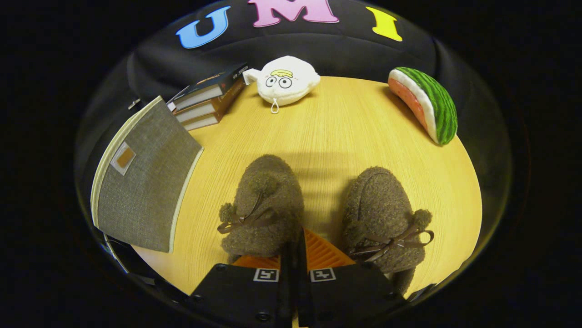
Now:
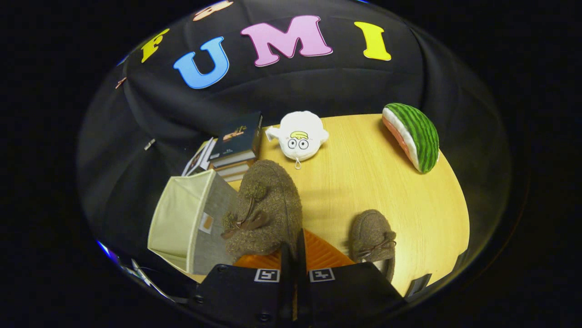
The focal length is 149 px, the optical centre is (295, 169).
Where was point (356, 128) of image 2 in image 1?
[356, 87]
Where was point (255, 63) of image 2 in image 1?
[254, 24]
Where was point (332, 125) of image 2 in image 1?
[328, 81]
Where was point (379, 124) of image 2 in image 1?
[385, 89]
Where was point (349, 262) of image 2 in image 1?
on the gripper
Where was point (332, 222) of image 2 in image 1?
[309, 187]
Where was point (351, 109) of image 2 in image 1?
[353, 76]
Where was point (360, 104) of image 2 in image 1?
[363, 72]
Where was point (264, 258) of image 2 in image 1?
on the gripper
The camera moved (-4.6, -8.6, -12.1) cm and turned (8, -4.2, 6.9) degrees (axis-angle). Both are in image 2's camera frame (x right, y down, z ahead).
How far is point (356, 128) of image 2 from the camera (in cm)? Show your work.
In image 1: (356, 87)
Lens distortion: too large to triangulate
Depth by eye: about 52.6 cm
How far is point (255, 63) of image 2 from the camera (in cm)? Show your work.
In image 1: (254, 24)
Lens distortion: too large to triangulate
Depth by eye: about 49.1 cm
